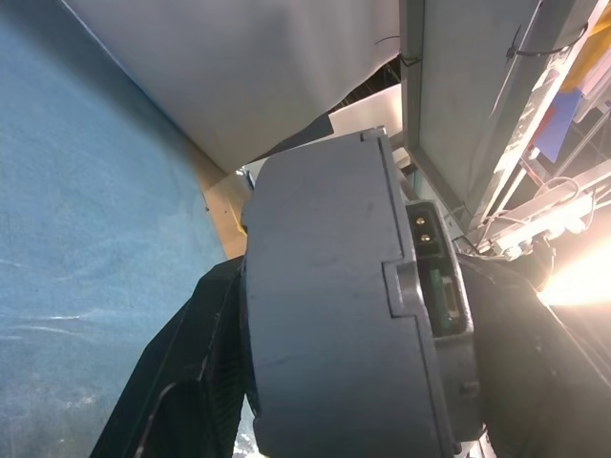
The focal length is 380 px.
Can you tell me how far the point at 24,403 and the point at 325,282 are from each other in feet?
0.54

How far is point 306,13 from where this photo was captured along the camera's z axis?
0.58 metres

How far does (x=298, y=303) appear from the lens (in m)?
0.07

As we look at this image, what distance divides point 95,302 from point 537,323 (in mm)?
236

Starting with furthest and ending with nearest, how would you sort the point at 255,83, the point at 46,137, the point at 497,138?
the point at 255,83 → the point at 497,138 → the point at 46,137

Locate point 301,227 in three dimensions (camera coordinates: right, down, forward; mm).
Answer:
(-1, -1, 73)

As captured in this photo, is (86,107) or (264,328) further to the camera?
(86,107)

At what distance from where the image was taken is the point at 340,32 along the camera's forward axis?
641 mm

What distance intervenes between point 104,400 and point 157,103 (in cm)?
50.0

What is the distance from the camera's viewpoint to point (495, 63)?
0.43m

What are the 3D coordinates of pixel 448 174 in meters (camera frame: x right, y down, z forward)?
(0.307, -0.127, 0.812)

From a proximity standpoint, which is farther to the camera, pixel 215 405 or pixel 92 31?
pixel 92 31

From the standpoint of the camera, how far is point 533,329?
0.209 feet

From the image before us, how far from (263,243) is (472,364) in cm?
4.4

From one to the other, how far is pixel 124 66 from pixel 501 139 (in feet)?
1.73

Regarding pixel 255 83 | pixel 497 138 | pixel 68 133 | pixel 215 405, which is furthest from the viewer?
pixel 255 83

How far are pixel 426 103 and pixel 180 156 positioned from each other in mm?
461

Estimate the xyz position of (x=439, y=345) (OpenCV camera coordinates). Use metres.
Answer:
(0.024, 0.020, 0.066)

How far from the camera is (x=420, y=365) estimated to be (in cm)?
6.0

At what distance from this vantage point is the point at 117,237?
0.950ft

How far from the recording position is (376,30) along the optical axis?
0.68 metres

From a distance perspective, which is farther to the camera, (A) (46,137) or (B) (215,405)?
(A) (46,137)

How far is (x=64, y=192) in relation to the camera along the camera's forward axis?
257mm
